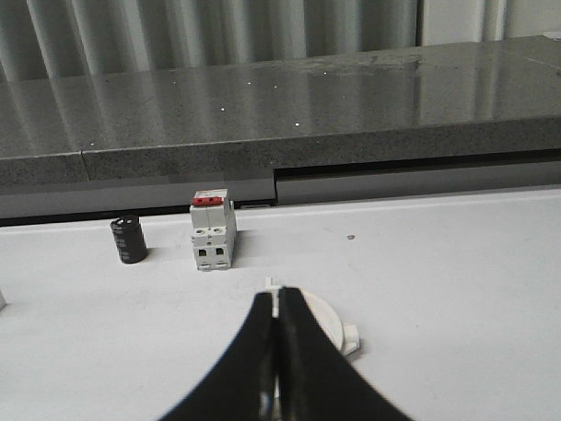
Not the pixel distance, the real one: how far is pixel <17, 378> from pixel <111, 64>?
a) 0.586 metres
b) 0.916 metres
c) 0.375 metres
b) 0.916 metres
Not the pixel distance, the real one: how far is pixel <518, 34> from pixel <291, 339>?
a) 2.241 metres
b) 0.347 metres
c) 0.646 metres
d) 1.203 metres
d) 1.203 metres
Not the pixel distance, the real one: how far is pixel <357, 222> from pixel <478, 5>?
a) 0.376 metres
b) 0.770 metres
b) 0.770 metres
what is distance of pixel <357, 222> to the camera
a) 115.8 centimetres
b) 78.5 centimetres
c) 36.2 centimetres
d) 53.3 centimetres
d) 53.3 centimetres
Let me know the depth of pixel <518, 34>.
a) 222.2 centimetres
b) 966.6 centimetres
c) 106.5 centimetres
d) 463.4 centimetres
c) 106.5 centimetres
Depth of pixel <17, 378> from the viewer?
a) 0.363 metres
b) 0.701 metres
a) 0.363 metres
